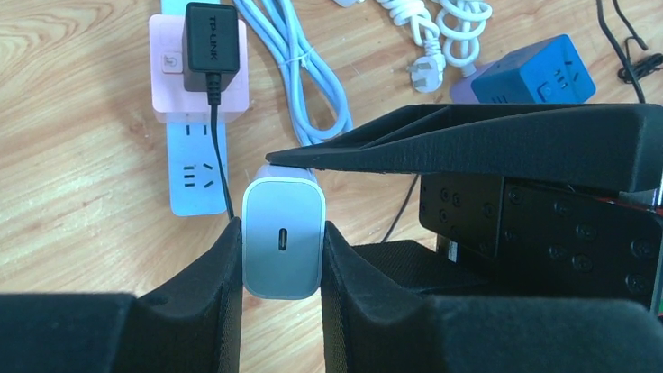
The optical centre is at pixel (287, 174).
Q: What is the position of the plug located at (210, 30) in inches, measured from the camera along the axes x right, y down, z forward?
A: [-1.5, -2.8, 7.6]
